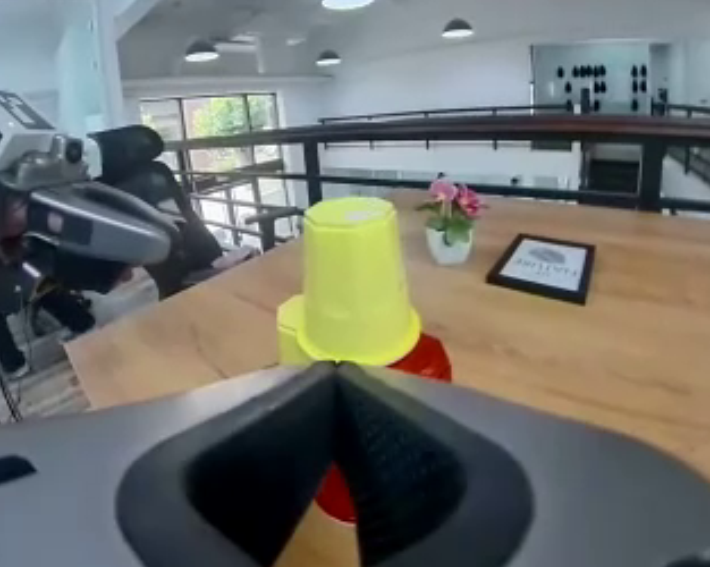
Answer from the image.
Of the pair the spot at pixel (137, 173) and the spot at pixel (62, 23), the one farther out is the spot at pixel (62, 23).
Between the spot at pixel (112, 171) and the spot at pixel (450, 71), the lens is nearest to the spot at pixel (112, 171).
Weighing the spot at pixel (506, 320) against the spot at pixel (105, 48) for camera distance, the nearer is the spot at pixel (506, 320).
